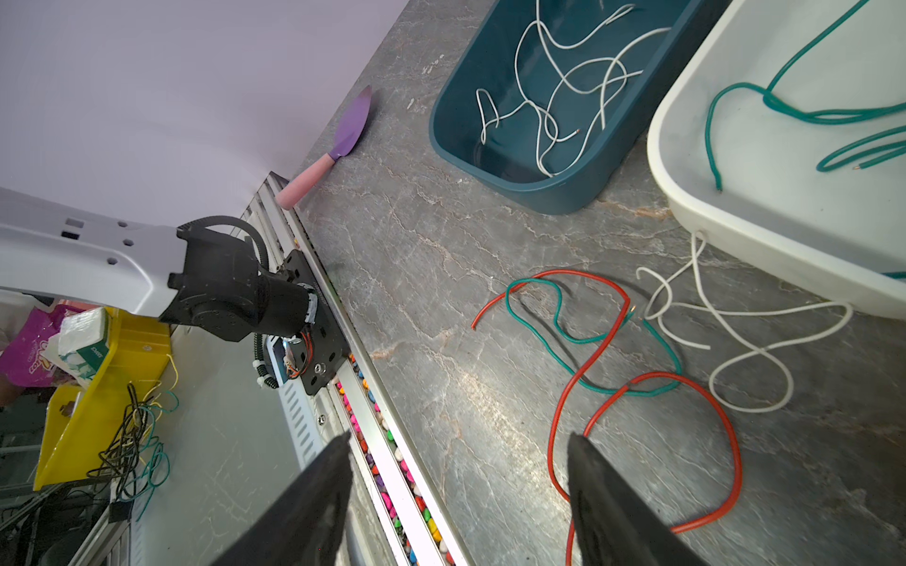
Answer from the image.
Could you tell me how far to the left or right the white tray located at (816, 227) is from the fingers? Roughly is fine. right: 8 inches
Would the gripper still be short of the white tray after advancing 2 inches in the direction it points? yes
